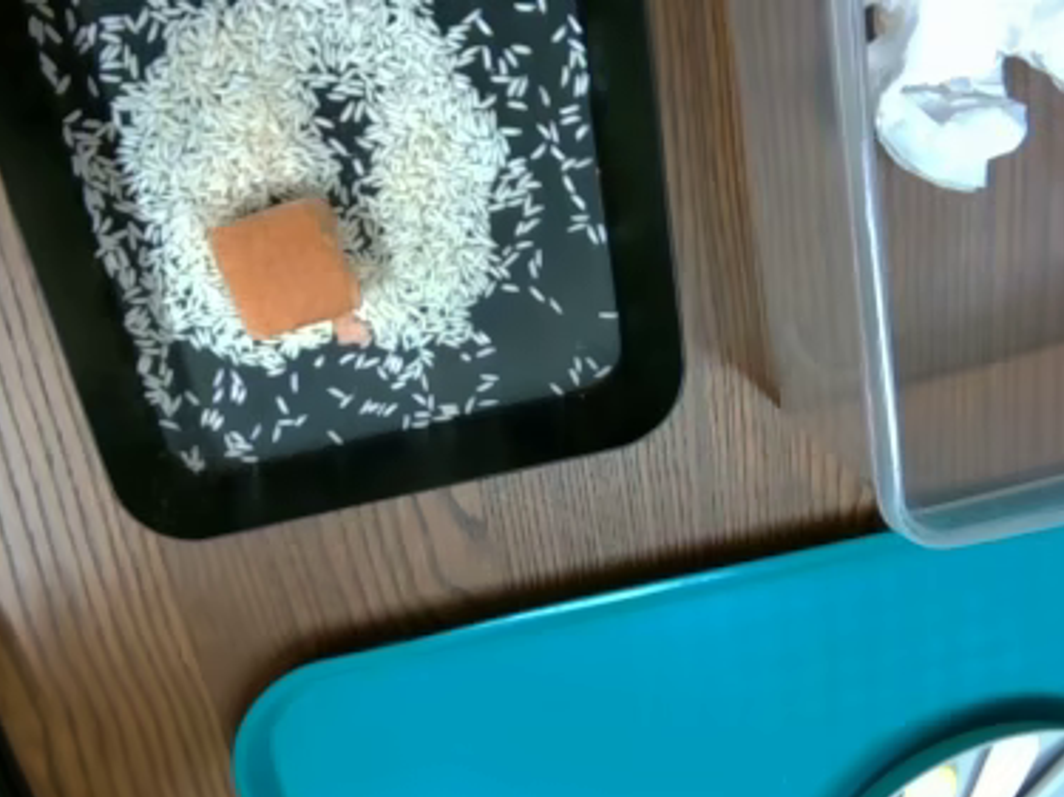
the orange cube near <276, 251> width across	37 millimetres
camera range to the orange cube near <276, 251>	282 millimetres
depth reading for the black tray near <554, 426>	331 millimetres
